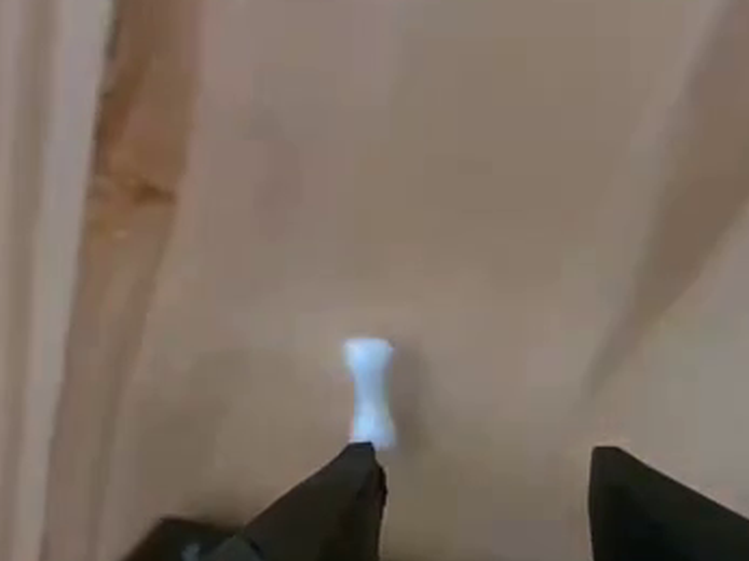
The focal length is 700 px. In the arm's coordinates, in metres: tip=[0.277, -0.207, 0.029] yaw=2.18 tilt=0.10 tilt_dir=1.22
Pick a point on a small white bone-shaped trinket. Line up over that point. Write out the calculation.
Small white bone-shaped trinket: pixel (365, 385)
Going straight down, the gripper lands at: (467, 378)
Error right in the image: about -0.021 m
Error up in the image: about -0.001 m
Image right, in the arm's axes = (cos(yaw), sin(yaw)) = (cos(2.18), sin(2.18)) = (-0.572, 0.820)
Image up, in the arm's axes = (-sin(yaw), cos(yaw)) = (-0.820, -0.572)
Move = error right * image right + error up * image up = -0.021 * (-0.572, 0.820) + (-0.001) * (-0.820, -0.572) = (0.013, -0.017) m
New position = tip + move = (0.277, -0.207) + (0.013, -0.017) = (0.290, -0.224) m
Distance to move = sqrt(0.013^2 + (-0.017)^2) = 0.021 m
Lined up already (within 0.02 m)? 0.021 >= 0.02, so no
